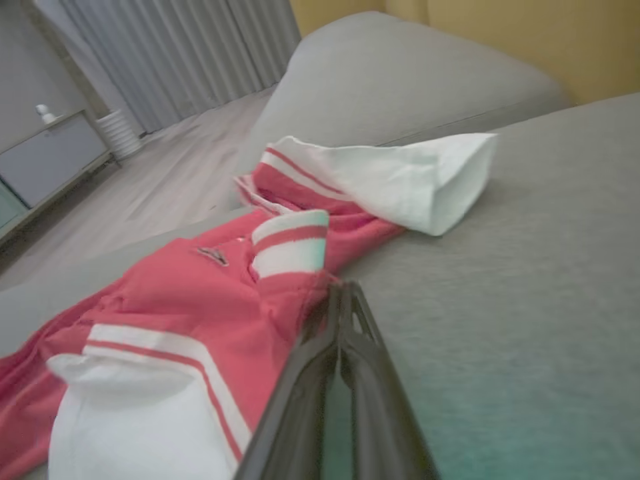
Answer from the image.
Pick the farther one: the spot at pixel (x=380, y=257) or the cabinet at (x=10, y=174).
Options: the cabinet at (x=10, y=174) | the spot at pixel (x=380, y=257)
the cabinet at (x=10, y=174)

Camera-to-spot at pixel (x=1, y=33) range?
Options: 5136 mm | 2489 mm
2489 mm

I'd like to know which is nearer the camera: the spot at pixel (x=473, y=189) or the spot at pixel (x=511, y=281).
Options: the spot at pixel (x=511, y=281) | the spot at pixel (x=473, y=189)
the spot at pixel (x=511, y=281)

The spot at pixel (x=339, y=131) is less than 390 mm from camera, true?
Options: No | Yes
No

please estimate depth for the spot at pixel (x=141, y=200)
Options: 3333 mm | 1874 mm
1874 mm

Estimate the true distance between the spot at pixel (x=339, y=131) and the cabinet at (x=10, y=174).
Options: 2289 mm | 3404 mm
2289 mm

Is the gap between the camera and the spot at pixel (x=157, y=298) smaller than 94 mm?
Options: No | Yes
No

